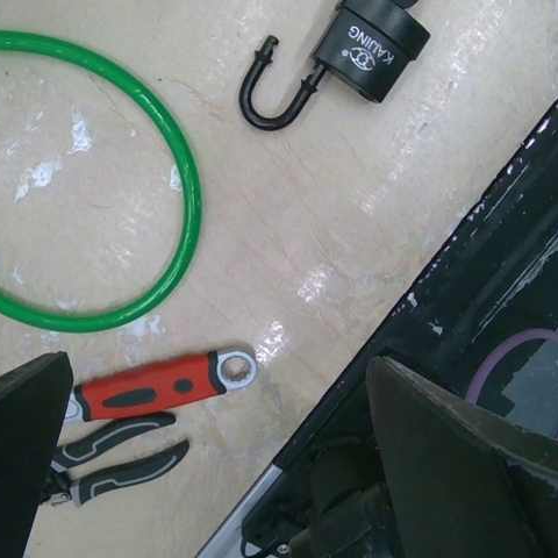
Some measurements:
(1) Give me the fingertip distance to the black padlock near <374, 37>.
Solution: 235 millimeters
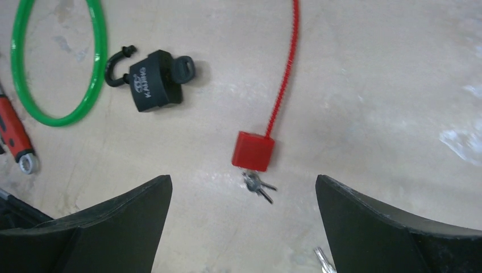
(2) Give me the fingertip distance to the small black lock.
Solution: 157 millimeters
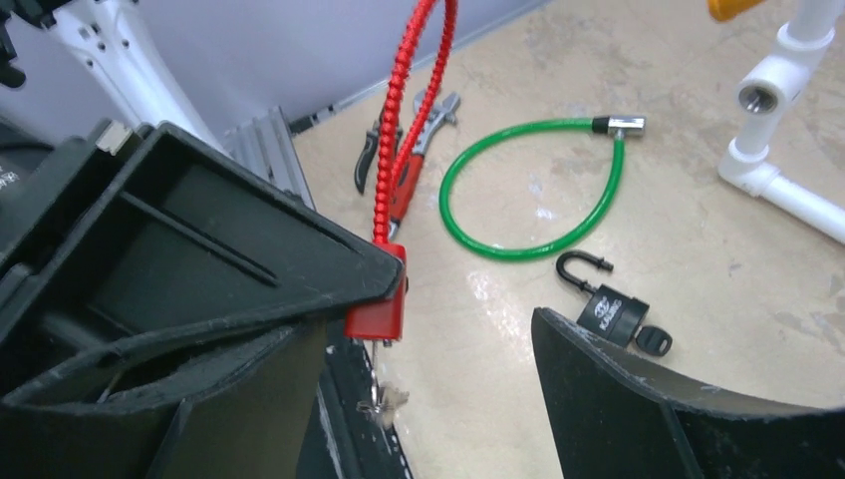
(3) Give me the fingertip distance to the black padlock.
Solution: 305 millimeters
